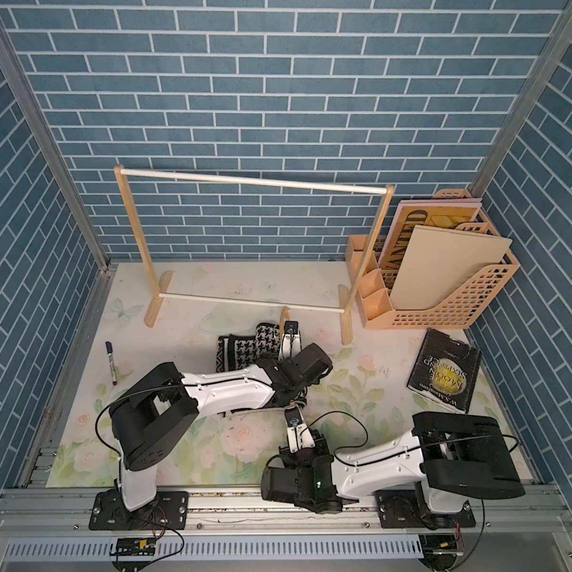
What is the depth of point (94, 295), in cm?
119.7
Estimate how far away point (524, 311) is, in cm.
87.0
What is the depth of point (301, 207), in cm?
110.2
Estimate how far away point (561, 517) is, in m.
0.752
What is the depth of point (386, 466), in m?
0.502
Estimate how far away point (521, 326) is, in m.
0.883
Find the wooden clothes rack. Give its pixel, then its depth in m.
(160, 288), 1.120 m
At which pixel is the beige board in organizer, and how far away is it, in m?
(439, 257), 0.928 m
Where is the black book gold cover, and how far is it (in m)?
(445, 369), 0.957 m
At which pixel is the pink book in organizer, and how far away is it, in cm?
(409, 214), 96.9 cm
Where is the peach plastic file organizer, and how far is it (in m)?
(441, 270), 0.954 m
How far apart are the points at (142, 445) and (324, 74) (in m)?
0.845
